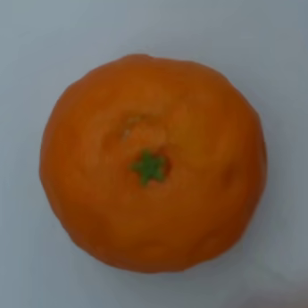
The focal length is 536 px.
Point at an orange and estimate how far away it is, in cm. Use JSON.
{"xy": [153, 161], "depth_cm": 14.5}
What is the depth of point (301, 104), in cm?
20.2
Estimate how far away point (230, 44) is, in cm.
20.0
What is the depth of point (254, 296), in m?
0.215
